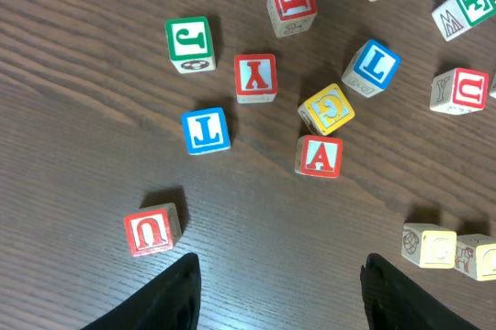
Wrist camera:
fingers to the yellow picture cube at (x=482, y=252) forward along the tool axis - 12 centimetres
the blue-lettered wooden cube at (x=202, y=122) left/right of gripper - left
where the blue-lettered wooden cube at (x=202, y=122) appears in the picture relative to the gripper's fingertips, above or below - above
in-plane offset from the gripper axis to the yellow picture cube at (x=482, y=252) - 17 centimetres to the right / 10 centimetres down
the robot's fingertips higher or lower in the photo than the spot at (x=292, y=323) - higher
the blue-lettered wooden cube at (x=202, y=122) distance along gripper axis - 14 centimetres
